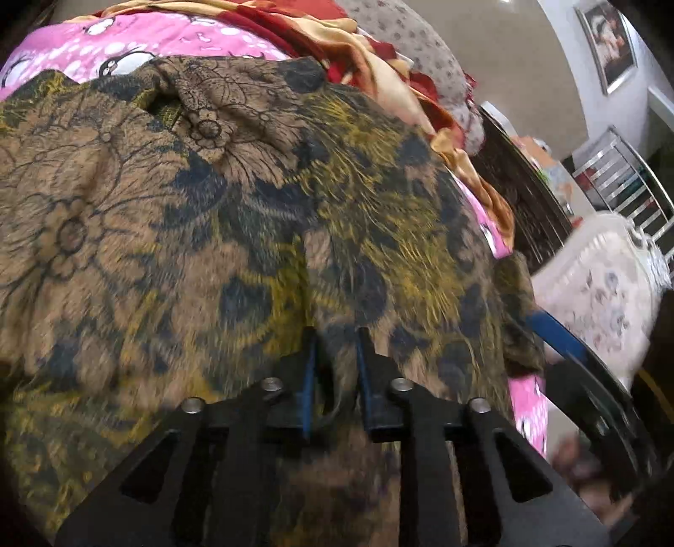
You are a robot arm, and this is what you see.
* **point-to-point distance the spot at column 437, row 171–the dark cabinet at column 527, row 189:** 1054 millimeters.
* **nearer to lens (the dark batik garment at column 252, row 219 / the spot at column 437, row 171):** The dark batik garment at column 252, row 219.
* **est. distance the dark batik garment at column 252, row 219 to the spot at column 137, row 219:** 62 millimeters.
